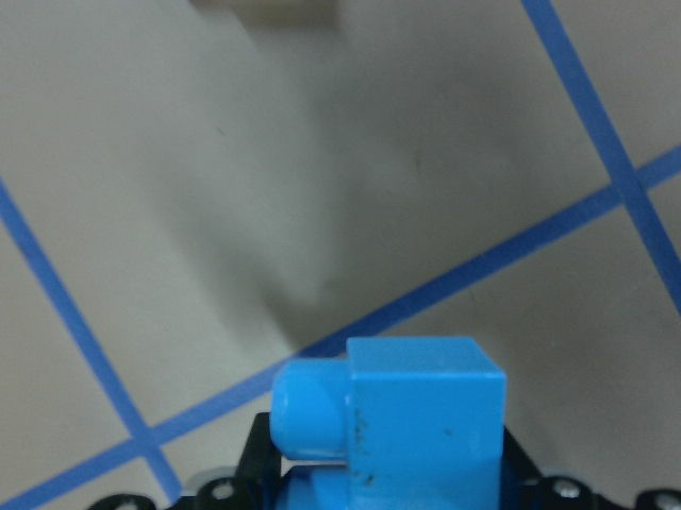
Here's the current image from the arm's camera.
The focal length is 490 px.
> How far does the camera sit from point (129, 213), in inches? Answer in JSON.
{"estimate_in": 8.5}
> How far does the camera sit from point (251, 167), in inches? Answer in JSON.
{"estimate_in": 8.3}
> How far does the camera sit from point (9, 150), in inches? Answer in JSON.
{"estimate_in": 8.6}
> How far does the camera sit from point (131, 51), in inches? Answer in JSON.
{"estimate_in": 8.2}
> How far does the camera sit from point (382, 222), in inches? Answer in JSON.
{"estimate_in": 8.3}
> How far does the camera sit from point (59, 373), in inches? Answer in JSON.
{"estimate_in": 8.9}
